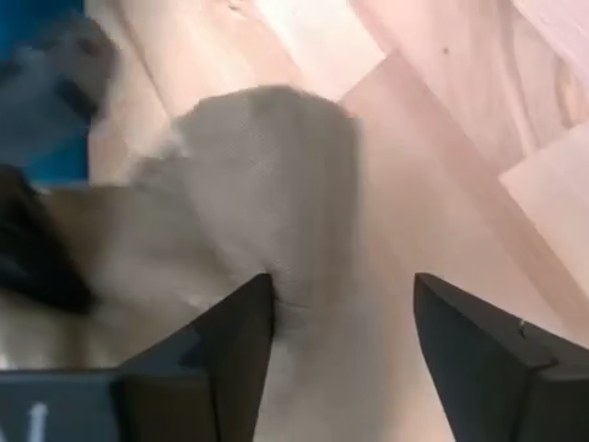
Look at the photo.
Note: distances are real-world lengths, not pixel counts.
The estimated distance from the spot at column 20, row 102 to the spot at column 576, row 210 is 20.0cm.
The distance from the camera to the spot at column 454, row 352 comes out to 8.1cm.
The distance between the lens and the spot at column 66, row 151 is 31.6cm.
The spot at column 20, row 102 has a depth from the camera of 11.1cm.
The spot at column 160, row 75 and the spot at column 371, row 235 sit about 19.1cm from each other.
